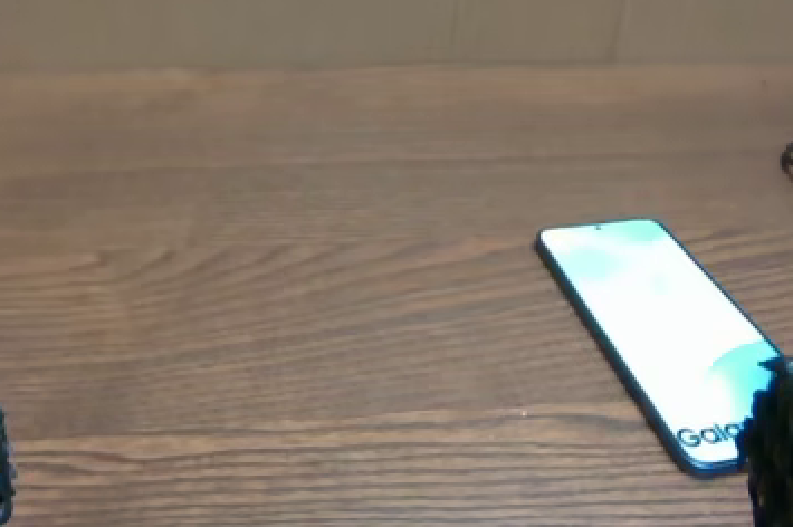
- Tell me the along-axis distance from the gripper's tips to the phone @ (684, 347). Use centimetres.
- Approx. 18.9 centimetres.
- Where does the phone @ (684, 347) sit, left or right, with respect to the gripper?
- Right.
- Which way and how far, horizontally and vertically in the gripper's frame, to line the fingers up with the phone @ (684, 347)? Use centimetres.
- Right 15.0 centimetres, down 14.9 centimetres.
